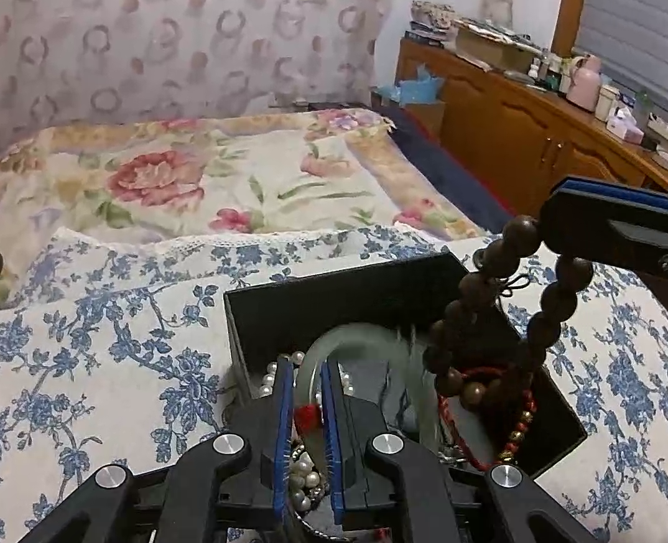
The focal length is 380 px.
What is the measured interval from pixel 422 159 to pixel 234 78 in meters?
1.163

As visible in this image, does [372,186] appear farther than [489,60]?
No

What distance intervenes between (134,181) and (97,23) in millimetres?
1132

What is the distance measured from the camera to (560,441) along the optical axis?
14.3 cm

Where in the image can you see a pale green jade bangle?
[359, 340]

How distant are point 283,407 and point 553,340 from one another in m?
0.092

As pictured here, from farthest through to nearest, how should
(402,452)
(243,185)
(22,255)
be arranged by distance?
(243,185) > (22,255) > (402,452)

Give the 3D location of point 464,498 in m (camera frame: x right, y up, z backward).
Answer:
(0.029, -0.048, -0.068)

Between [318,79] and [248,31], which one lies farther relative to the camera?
[318,79]

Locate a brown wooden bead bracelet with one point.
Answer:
(490, 324)

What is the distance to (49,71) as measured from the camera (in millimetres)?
1248

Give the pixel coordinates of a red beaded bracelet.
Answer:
(517, 431)

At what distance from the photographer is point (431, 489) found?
65mm

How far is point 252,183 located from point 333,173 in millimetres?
215

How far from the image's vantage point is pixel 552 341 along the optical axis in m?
0.115

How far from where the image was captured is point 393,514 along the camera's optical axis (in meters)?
0.066

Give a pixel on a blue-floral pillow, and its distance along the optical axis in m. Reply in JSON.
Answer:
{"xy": [61, 380], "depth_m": 0.173}

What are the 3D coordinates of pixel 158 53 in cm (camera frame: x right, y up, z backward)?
(-81.8, 104.6, -146.7)

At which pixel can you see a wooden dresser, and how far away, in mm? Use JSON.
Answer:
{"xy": [527, 125], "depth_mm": 1330}

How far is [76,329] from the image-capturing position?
20.2 cm

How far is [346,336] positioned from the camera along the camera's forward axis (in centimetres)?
14.6

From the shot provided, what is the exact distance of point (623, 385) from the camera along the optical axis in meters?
0.223

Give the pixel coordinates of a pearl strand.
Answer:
(303, 480)
